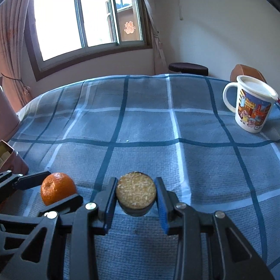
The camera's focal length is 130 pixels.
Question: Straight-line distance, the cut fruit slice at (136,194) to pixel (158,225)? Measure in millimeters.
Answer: Roughly 49 millimeters.

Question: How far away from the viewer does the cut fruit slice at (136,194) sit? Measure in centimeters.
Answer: I'd say 9.5 centimeters.

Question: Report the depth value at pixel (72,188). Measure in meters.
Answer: It's 0.125 meters away.

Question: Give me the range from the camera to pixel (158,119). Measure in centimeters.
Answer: Roughly 24.7 centimeters from the viewpoint.

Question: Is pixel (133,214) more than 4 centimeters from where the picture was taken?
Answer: yes

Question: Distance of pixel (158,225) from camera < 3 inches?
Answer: no

